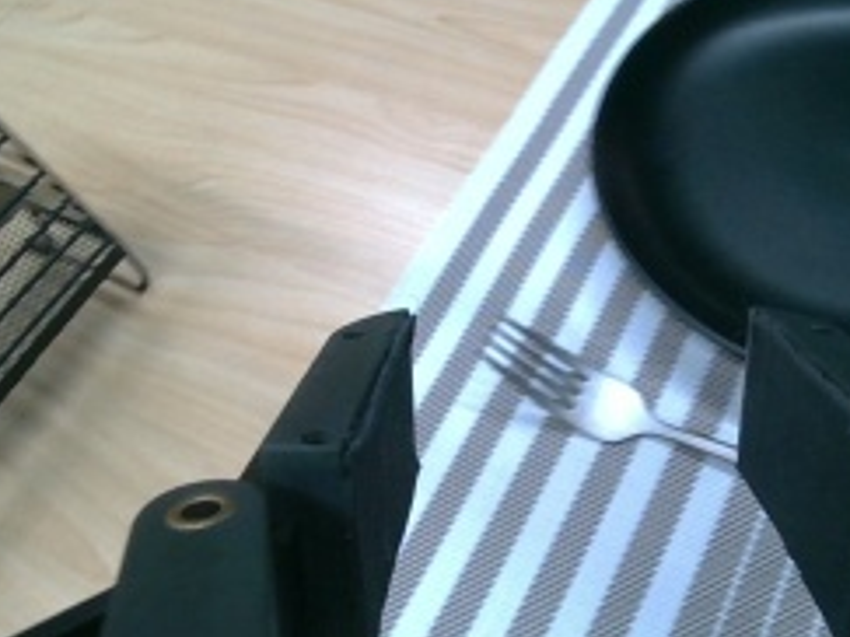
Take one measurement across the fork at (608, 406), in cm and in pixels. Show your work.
True size ≈ 2.2 cm
Endpoints: (593, 434), (622, 383)
Apparent size = √((622 − 593)² + (434 − 383)²) = 59 px
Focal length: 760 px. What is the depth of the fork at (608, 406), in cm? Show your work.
Distance = focal length × true size / apparent size = 760 × 2.2 / 59 = 28.3 cm
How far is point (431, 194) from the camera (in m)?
0.334
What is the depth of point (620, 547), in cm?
24.6
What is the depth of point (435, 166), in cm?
34.1
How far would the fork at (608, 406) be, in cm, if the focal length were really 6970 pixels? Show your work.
Distance = focal length × true size / apparent size = 6970 × 2.2 / 59 = 259.9 cm
